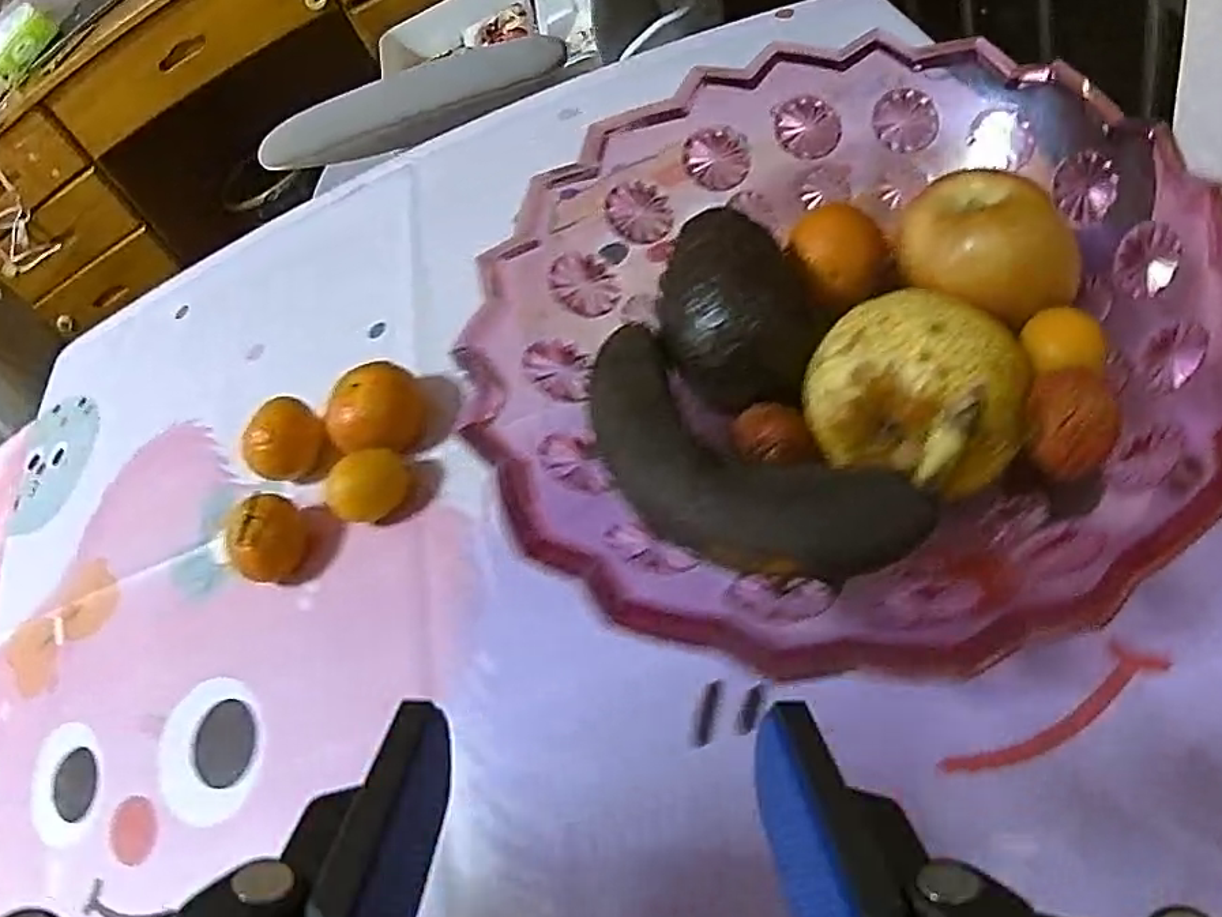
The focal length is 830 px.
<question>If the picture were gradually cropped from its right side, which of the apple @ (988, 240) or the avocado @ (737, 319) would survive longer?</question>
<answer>the avocado</answer>
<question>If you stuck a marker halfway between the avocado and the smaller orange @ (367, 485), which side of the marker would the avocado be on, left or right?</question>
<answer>right</answer>
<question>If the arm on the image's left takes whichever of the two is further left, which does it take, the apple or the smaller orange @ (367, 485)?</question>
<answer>the smaller orange</answer>
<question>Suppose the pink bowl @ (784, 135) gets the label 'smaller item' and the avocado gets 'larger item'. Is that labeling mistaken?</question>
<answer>yes</answer>
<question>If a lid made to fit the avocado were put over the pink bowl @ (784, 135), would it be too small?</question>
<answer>yes</answer>
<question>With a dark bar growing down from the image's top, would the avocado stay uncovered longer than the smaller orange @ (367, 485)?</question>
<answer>no</answer>
